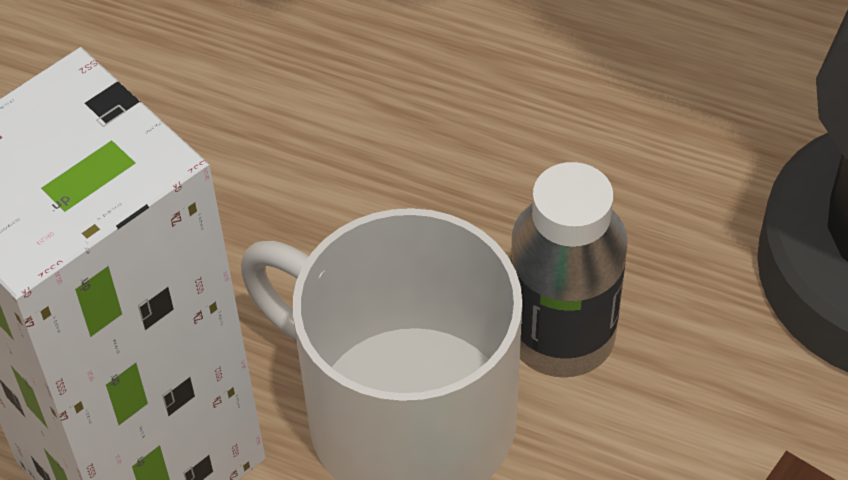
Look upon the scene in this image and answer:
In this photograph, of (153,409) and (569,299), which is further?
(569,299)

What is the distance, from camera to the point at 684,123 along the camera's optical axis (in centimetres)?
81.7

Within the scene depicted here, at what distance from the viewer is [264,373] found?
2.443ft

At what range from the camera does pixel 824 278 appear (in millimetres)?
724

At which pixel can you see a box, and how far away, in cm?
(114, 292), 57.0 cm

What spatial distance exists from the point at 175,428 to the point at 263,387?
91 millimetres

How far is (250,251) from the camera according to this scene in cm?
70.0

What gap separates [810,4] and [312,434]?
330 mm

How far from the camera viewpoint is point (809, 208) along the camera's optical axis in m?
0.745

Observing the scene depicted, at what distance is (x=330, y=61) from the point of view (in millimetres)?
843

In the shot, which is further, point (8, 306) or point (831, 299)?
point (831, 299)

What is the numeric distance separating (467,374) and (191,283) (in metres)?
0.173

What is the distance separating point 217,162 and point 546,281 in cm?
19.2

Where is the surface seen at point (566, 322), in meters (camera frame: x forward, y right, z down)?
(0.706, 0.056, 0.032)

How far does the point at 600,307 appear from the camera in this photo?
27.72 inches

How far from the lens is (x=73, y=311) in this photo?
0.561m

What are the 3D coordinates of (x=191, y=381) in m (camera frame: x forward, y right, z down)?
(0.640, -0.083, 0.050)

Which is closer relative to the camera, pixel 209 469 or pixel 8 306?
pixel 8 306

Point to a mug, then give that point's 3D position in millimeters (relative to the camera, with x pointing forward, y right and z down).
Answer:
(401, 337), at (749, -9, 41)
